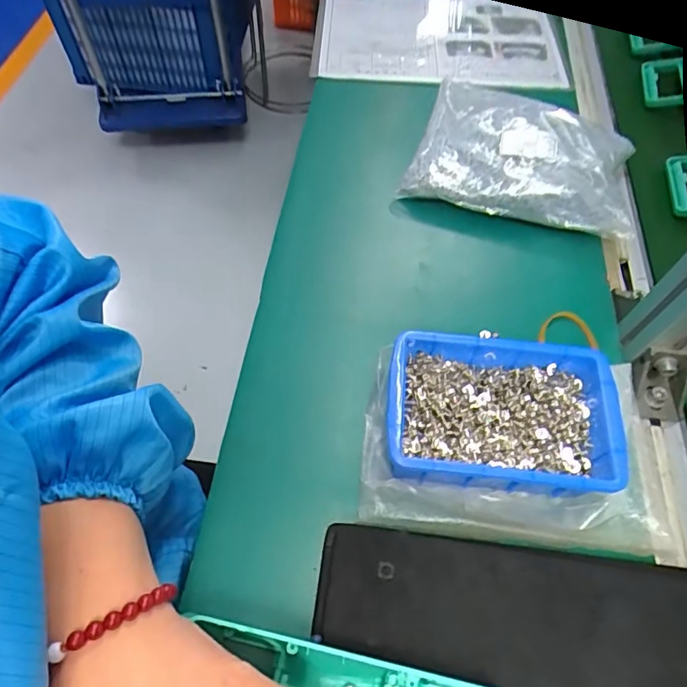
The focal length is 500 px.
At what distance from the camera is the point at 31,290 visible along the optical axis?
0.948 ft

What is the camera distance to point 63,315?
289 mm

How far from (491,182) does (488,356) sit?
0.192m

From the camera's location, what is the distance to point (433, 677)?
252 millimetres

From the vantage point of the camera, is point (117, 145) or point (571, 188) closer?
point (571, 188)

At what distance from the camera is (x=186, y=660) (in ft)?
0.769

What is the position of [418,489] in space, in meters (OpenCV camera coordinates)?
(0.051, 0.099, 0.340)

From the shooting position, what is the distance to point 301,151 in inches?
22.19

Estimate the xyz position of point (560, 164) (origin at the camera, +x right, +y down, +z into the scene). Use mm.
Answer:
(198, -164, 458)

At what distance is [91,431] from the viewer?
25.5cm

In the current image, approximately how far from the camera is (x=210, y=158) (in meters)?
1.606

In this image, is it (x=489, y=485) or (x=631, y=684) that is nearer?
(x=631, y=684)

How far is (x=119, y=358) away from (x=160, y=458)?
0.267 ft

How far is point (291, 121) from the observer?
5.426 ft

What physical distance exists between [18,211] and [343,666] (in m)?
0.331

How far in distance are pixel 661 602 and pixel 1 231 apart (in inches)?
17.05

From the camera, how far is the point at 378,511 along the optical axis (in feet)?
1.091

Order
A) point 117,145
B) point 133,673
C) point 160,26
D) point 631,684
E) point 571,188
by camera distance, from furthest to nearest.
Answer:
point 117,145 → point 160,26 → point 571,188 → point 631,684 → point 133,673

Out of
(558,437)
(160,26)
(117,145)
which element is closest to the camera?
(558,437)

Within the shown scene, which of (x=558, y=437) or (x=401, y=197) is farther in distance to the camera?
(x=401, y=197)

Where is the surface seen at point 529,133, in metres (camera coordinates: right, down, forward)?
(0.172, -0.194, 0.464)

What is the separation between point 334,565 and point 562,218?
358 mm

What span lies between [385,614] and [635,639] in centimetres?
14.1
